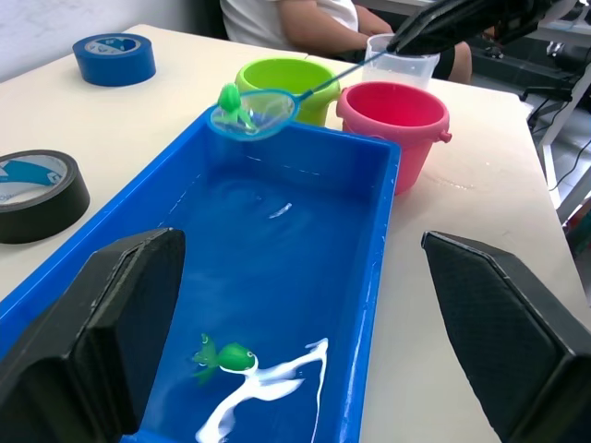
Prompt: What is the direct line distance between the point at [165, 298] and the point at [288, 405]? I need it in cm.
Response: 15 cm

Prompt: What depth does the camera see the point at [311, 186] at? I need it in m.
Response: 0.36 m

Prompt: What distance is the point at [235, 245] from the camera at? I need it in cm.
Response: 30 cm

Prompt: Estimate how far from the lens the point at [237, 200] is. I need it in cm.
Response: 34 cm

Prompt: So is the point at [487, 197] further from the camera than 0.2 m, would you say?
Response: Yes

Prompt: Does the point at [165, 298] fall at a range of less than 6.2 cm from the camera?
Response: No

